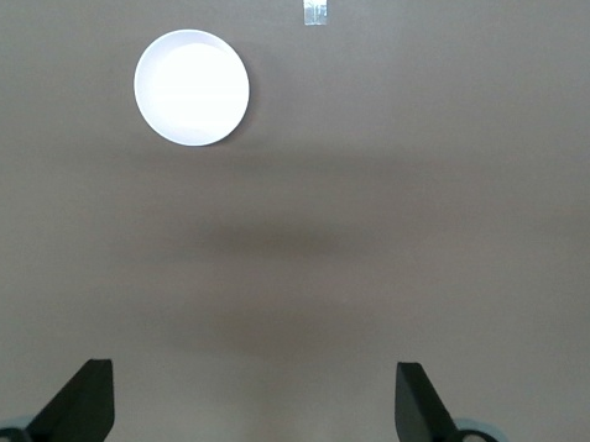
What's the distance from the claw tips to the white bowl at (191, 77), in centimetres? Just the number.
42.8

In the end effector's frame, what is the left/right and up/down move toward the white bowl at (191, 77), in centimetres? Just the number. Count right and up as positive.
[-9.8, 15.6]

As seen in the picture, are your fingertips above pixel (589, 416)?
yes

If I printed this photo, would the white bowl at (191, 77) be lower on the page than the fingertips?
no

